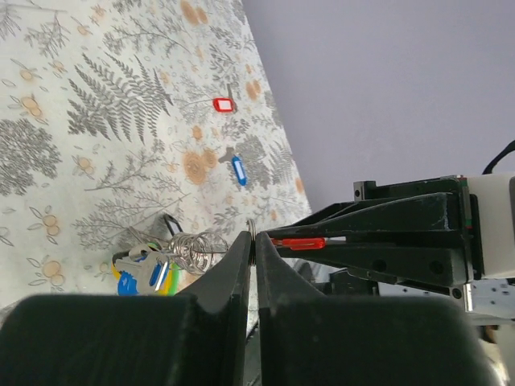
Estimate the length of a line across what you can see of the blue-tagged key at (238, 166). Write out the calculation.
Actual size ≈ 4.9 cm
Opposite edges: (234, 156), (245, 185)
Apparent size = √((245 − 234)² + (185 − 156)²) = 31 px
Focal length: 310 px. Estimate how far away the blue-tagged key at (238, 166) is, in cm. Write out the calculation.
Distance from the camera = focal length × actual size / apparent size = 310 × 4.9 / 31 = 49.0 cm
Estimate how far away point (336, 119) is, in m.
0.739
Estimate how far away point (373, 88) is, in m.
0.691
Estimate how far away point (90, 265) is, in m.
0.258
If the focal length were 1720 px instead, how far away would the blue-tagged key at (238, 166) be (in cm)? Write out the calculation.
Distance from the camera = focal length × actual size / apparent size = 1720 × 4.9 / 31 = 271.9 cm
